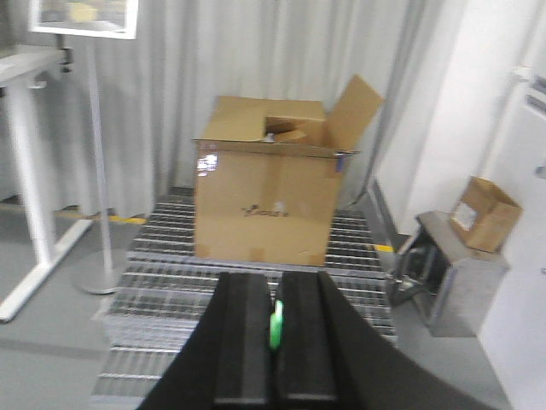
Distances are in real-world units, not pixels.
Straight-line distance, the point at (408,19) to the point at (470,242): eighty-nine centimetres.
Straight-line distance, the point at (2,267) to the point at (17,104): seventy-two centimetres.
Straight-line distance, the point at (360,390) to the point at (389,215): two hundred twenty-two centimetres.
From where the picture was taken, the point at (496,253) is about one hundred fifty-two centimetres away.
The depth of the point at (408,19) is one hundred sixty-eight centimetres.
